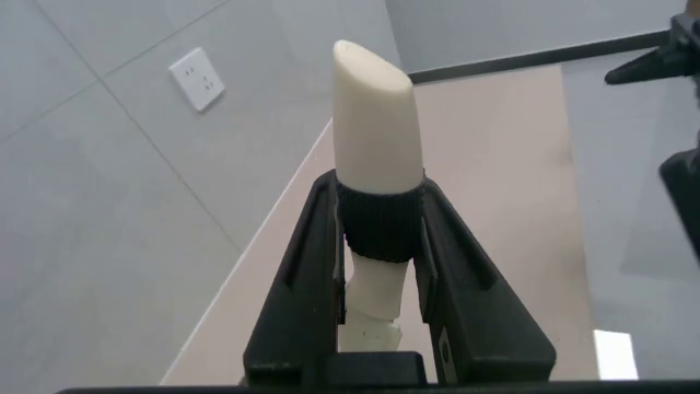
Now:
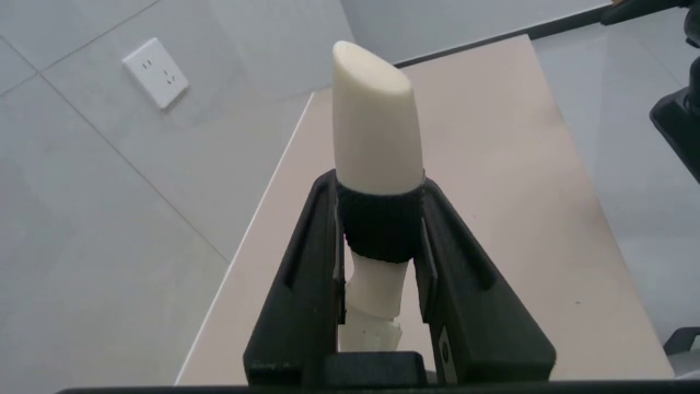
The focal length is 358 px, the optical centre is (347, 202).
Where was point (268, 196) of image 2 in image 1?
[287, 194]
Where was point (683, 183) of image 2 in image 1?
out of view
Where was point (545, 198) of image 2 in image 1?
[535, 237]
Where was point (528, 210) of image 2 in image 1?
[517, 246]
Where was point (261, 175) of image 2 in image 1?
[283, 174]
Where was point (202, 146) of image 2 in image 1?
[231, 145]
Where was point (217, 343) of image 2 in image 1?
[220, 322]
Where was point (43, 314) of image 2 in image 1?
[81, 278]
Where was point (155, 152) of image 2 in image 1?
[188, 149]
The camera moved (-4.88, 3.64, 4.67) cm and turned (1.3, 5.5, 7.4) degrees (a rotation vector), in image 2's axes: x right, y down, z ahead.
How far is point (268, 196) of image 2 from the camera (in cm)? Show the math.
In image 1: (287, 194)
Lens distortion: small
Corrected for the turn = (287, 194) rotated by (-1.3, -5.5, -7.4) degrees = (251, 212)
Disparity in x = 251 - 268 = -17 px
Pixels from centre = 251 - 347 = -96 px
Depth = (focal length * move right - pixels from centre * move ahead) / disparity = (358 * (-4.88) - (-96) * 4.67) / (-17) = (-1747.04 - (-448.32)) / (-17) = -1298.72 / (-17) = 76.4 cm
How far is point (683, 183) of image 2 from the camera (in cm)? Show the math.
In image 1: out of view, so can't triangulate
Estimated depth: about 137.5 cm
